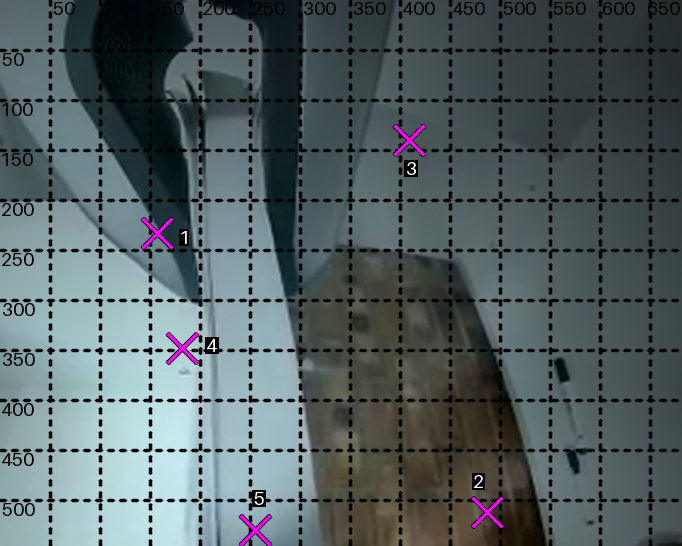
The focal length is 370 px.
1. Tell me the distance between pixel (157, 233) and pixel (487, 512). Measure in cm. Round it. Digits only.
58
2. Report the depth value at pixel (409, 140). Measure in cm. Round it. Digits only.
56
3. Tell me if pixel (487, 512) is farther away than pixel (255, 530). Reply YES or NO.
YES
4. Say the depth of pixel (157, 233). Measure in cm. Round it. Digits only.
9
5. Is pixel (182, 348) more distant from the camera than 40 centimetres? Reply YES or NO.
NO
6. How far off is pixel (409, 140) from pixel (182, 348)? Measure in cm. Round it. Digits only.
43
